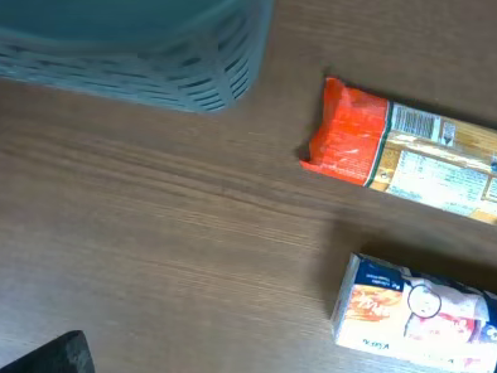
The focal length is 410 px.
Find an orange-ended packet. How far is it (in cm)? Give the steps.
Location: (448, 164)
Edges: (457, 213), (482, 127)
Size in the image = √((482 − 457)² + (213 − 127)²) = 90 px
True size ≈ 8.1 cm
Depth = focal length × true size / size in the image = 410 × 8.1 / 90 = 36.9 cm
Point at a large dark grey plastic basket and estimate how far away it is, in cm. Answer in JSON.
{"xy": [152, 40], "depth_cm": 11.4}
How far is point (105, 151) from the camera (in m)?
0.389
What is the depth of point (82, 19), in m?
0.112
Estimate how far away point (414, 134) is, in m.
0.361
